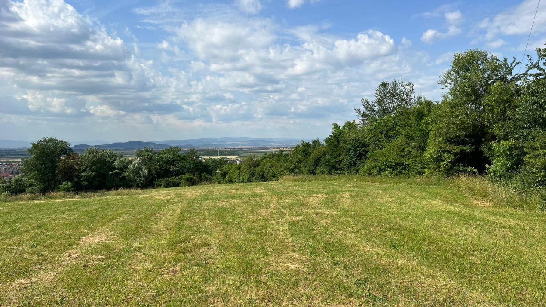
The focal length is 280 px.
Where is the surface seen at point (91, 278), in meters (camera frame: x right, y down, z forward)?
(-3.14, 2.17, 4.94)

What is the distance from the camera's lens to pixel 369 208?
1063cm

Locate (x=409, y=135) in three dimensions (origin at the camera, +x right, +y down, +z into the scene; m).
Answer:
(11.05, -1.47, 23.00)

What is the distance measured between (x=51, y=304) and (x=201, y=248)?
2818 mm

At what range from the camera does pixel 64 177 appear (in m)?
35.2

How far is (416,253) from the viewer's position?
6016 millimetres

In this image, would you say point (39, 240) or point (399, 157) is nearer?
point (39, 240)

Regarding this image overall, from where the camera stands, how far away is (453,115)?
55.9 feet

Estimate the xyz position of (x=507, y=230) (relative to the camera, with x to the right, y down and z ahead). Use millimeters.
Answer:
(6247, 2048, 7605)

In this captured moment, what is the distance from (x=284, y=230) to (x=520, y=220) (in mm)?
7124

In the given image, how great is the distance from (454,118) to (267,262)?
16.2 metres

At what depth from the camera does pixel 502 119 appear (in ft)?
50.8

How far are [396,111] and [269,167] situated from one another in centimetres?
1939

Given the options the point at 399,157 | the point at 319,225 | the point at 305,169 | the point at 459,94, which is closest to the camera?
the point at 319,225

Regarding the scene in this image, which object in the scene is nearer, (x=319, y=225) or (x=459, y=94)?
(x=319, y=225)

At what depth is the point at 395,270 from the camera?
5.25m

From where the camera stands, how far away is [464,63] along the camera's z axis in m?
19.5

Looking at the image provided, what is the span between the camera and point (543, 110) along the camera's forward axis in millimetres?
10539

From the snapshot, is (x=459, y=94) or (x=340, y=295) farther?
(x=459, y=94)

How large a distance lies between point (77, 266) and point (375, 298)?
5.41m

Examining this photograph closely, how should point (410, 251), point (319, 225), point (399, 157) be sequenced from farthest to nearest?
point (399, 157) → point (319, 225) → point (410, 251)

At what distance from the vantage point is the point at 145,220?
9.29 m

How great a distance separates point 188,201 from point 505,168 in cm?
1545
